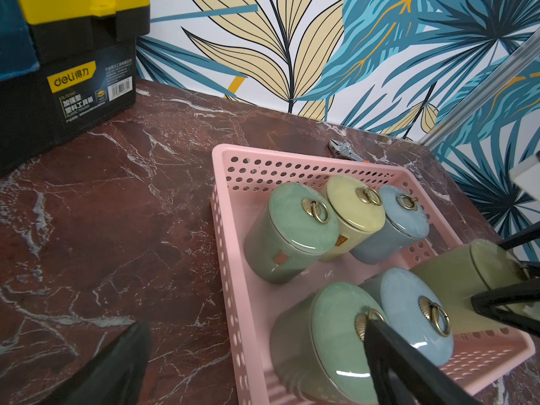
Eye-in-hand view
Q1. Between the green canister at pixel (292,234) and the pink basket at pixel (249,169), which sits closer to the tool tip?
A1. Go with the green canister.

Q2. how far ahead of the gripper tips is the green-lidded canister at pixel (355,200) along its axis
A2. About 17.0 centimetres along the axis.

Q3. Side offset from my fingertips to the green-lidded canister at pixel (355,200)?
A3. Close to 11.3 centimetres right.

